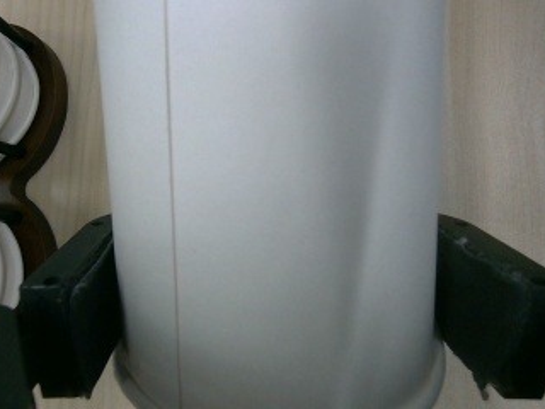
- How far apart are the point at (407, 345) and the point at (416, 79) in real space, point to point? No need to be exact. Say it as you would aloud.
- Forty-nine millimetres.
- Looking from the camera, how much further away is the point at (89, 40) than the point at (167, 287)? No need to be exact. Say it as you would aloud.
- One hundred forty-seven millimetres.
- distance from camera to the point at (40, 150)? No need to be exact. Say it as you would aloud.
- One hundred ninety-six millimetres.
- Camera distance of the point at (283, 305)? No need to be exact. Say it as you would aloud.
- Sixty-two millimetres.
- Tell me the distance between the camera and the point at (416, 79). No need to be exact. Say it as you would aloud.
- Sixty-three millimetres.
- What's the distance from my viewpoint to the point at (407, 345)? No need to be exact. Say it as you would aloud.
- Seventy-three millimetres.
- Work out how far the point at (430, 77) is from the camera's viewpoint. No need to be exact. Say it as you would aloud.
- Sixty-five millimetres.
- What's the spatial distance between the point at (283, 305) and the point at (40, 150)? No need to be exact. Say it as you would aloud.
- One hundred ninety-three millimetres.
